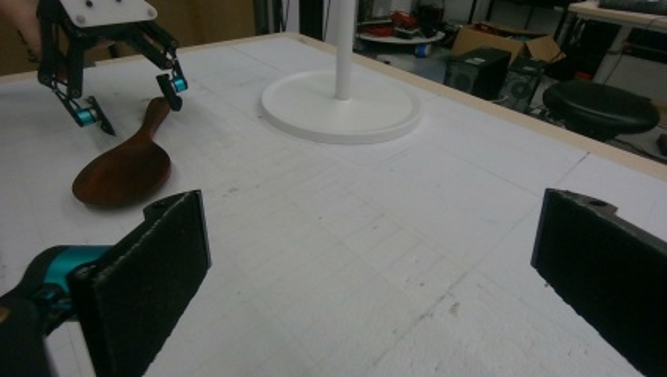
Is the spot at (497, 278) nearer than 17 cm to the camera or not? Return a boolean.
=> False
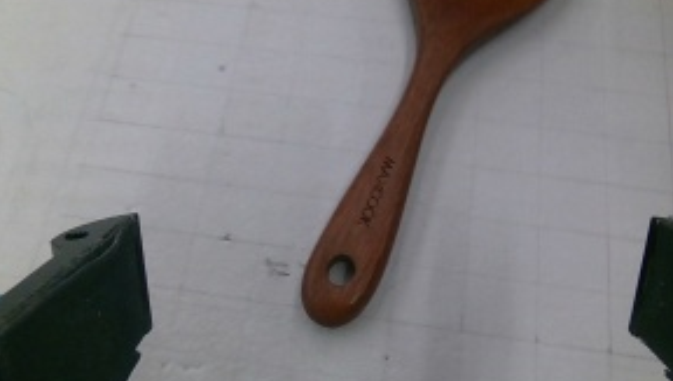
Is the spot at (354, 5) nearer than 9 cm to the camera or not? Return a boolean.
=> False
